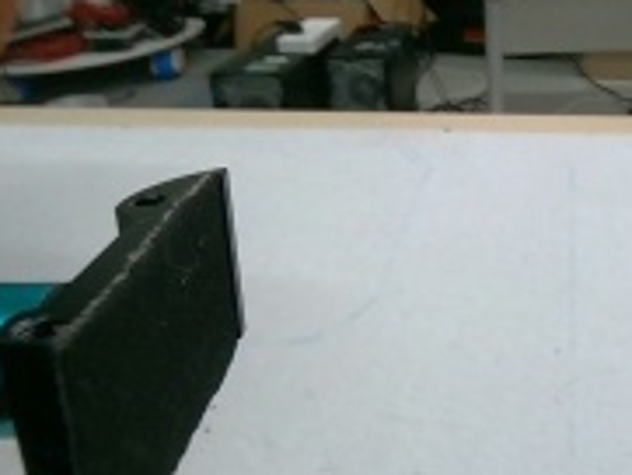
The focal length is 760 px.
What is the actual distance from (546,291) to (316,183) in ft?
0.477

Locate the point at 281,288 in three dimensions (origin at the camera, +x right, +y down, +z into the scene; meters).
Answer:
(-0.012, 0.019, 0.298)

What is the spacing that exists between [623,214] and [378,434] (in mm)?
161

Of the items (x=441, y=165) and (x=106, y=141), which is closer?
(x=441, y=165)

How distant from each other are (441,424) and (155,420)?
0.149 metres

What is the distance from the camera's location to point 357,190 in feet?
1.207

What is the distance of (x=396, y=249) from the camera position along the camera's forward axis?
0.313m

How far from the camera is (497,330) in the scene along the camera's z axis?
25.3 centimetres

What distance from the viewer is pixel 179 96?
282.4 cm

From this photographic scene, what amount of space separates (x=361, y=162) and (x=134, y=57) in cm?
271.3

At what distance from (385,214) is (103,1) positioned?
3034 mm

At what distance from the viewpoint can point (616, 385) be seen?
22.0 cm

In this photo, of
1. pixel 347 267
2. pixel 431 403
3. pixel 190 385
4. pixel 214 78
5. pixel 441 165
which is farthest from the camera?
pixel 214 78

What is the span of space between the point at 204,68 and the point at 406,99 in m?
1.439

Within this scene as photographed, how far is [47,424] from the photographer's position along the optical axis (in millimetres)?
71

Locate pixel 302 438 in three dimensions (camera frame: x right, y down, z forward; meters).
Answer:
(-0.003, 0.056, 0.223)

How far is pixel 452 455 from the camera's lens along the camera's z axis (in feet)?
0.681

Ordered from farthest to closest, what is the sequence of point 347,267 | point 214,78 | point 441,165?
point 214,78 → point 441,165 → point 347,267

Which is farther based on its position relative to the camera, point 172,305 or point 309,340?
point 309,340

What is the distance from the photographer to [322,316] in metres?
0.278

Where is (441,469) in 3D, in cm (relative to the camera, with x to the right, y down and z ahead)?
(3.4, 6.1, 20.3)

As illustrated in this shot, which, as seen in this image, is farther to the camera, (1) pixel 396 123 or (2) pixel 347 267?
(1) pixel 396 123

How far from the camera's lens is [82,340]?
0.072 m
